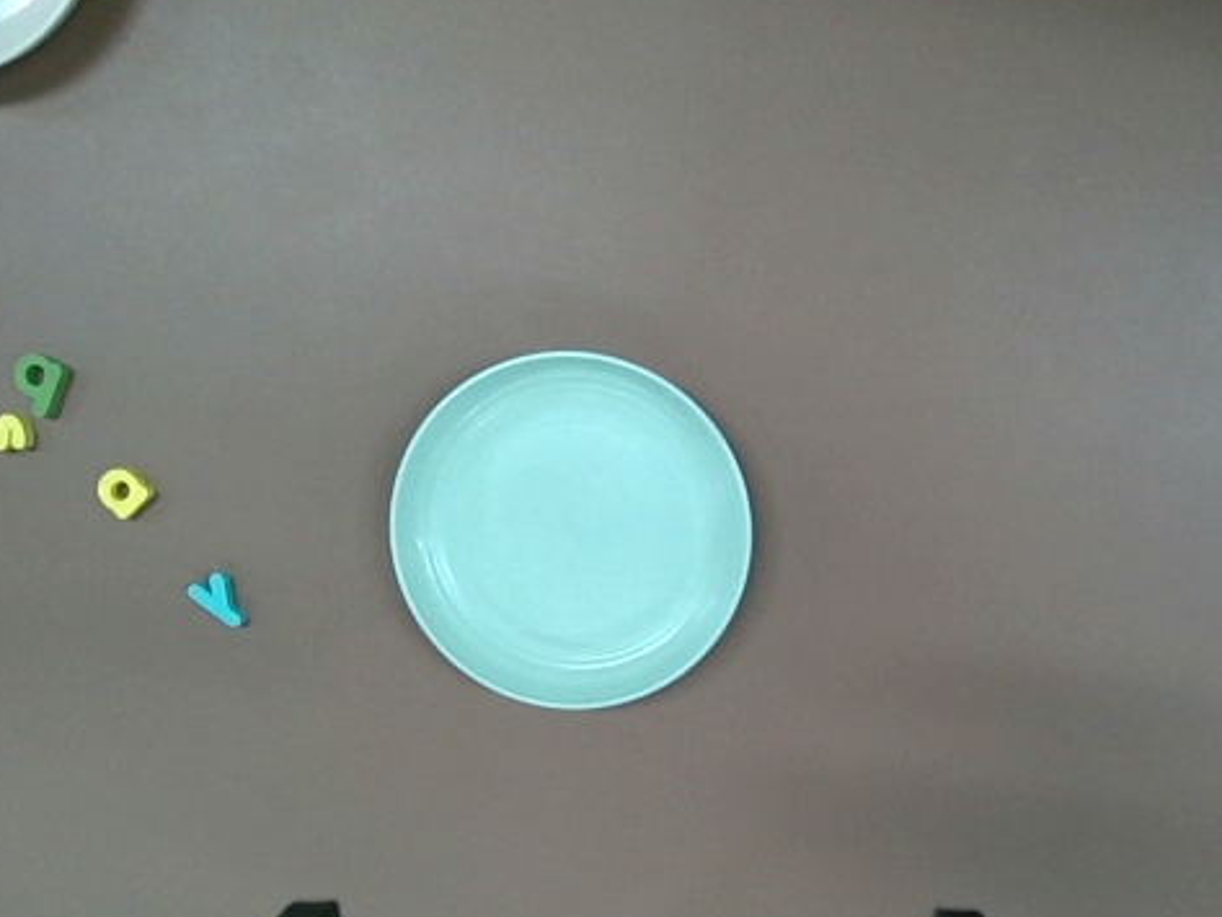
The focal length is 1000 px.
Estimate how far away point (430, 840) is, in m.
0.611
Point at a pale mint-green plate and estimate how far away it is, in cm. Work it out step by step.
Position in the image: (569, 510)
Edge pixels: (391, 530), (750, 530)
Size in the image = 750 - 391 = 359 px
Real size: about 19.8 cm
Distance = focal length * real size / size in the image = 1000 * 19.8 / 359 = 55.2 cm
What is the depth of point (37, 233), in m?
0.543
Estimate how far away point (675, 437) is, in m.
0.554
